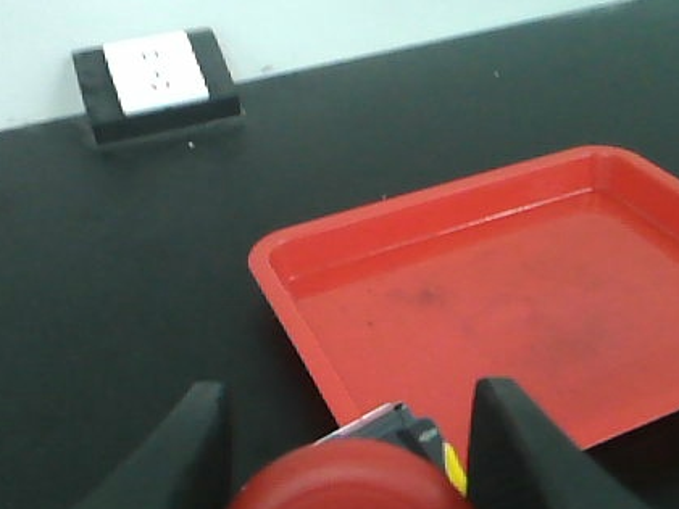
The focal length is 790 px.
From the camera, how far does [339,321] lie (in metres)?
0.542

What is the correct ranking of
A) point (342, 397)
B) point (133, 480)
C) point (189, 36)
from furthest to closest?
point (189, 36) → point (342, 397) → point (133, 480)

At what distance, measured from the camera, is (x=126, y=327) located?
0.556m

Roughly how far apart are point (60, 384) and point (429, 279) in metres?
0.258

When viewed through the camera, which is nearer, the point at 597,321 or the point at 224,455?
the point at 224,455

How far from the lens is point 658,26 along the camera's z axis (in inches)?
38.00

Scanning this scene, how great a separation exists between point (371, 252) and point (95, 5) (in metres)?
0.422

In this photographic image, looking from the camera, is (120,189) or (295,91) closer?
(120,189)

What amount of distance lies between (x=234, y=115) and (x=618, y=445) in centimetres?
52.5

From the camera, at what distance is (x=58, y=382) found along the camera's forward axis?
0.516 meters

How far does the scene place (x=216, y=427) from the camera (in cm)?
10.4

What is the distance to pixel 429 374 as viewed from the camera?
49.5 cm

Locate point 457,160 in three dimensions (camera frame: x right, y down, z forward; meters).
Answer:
(0.108, -0.086, 0.724)

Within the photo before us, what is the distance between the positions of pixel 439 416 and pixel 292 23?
56.9cm

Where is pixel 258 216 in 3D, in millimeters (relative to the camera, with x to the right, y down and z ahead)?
(-67, -32, 666)

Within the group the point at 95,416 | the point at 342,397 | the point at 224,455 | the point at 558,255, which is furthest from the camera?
the point at 558,255

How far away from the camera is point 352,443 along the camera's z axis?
10.1cm

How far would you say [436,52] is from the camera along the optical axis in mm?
943

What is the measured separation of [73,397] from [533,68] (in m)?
0.615

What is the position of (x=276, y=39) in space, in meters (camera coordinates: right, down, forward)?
(-0.071, -0.244, 0.901)

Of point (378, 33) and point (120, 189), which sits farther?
point (378, 33)

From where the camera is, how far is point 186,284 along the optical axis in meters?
0.593

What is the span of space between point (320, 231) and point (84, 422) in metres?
0.205
